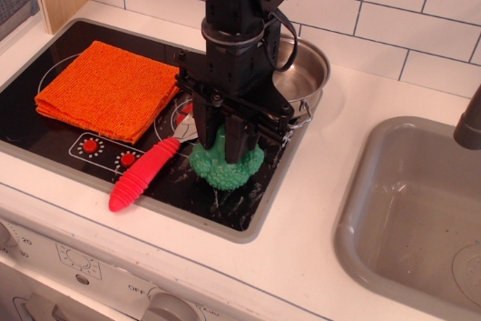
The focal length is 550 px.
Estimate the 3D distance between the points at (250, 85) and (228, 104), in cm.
2.4
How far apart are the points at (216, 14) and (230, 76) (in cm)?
4.4
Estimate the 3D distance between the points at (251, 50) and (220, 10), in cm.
3.7
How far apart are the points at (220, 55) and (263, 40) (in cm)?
3.0
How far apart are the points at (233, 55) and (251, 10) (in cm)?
3.1
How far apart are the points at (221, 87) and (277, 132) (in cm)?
4.8
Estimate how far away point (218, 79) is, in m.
0.371
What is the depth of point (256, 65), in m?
0.368
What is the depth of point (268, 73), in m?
0.382
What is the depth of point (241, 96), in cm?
36.6
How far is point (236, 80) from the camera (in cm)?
35.9
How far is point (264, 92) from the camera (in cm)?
36.8
